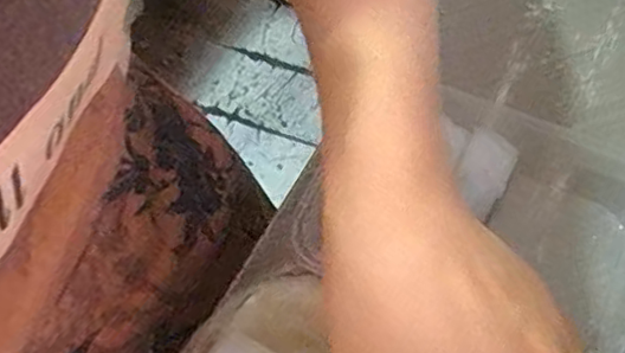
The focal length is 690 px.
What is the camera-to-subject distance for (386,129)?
230 millimetres

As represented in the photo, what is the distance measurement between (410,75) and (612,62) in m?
0.202

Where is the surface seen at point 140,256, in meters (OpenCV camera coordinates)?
(-0.079, 0.036, 0.359)

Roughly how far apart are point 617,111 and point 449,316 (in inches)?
8.81

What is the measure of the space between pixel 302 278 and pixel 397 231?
136 millimetres

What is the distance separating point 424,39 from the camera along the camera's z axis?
25.4cm

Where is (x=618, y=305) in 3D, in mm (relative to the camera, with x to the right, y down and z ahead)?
(152, 64, 332)

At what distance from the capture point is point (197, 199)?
42.0 centimetres

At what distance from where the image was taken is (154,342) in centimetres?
37.6

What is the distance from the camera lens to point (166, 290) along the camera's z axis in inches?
14.79

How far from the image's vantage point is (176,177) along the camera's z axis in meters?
0.408

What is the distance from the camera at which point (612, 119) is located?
37.0 centimetres

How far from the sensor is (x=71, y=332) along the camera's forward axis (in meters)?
0.328

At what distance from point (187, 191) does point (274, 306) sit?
0.338ft

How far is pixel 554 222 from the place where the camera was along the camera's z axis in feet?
1.158

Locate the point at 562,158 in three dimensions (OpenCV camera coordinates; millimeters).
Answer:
(138, -9, 363)
